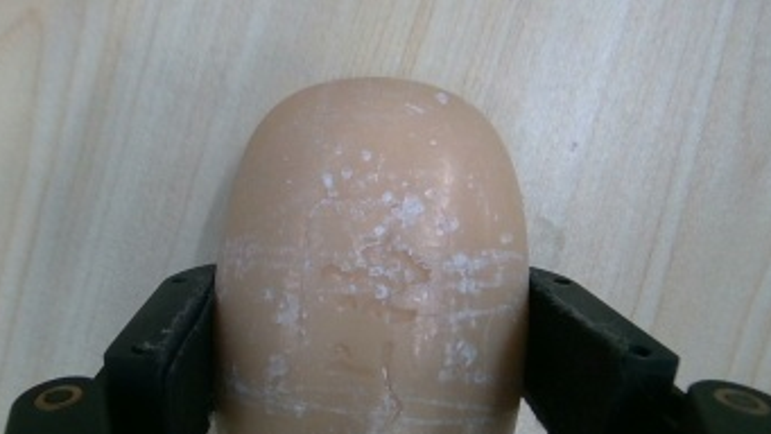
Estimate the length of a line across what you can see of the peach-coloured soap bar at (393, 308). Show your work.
Physical span ≈ 4.9 cm
Opposite edges: (218, 308), (525, 308)
Span in pixels = 525 − 218 = 307 px
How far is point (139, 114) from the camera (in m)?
0.112
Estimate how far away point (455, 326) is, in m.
0.071
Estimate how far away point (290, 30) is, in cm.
11.1
